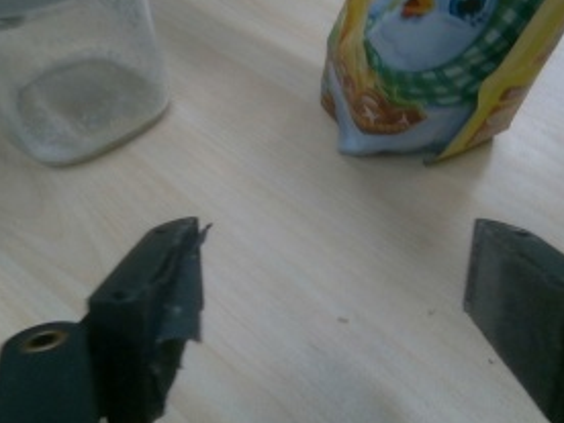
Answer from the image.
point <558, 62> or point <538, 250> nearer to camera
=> point <538, 250>
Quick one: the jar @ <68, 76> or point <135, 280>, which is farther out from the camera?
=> the jar @ <68, 76>
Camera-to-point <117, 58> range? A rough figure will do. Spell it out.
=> eighteen centimetres
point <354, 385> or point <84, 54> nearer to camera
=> point <354, 385>
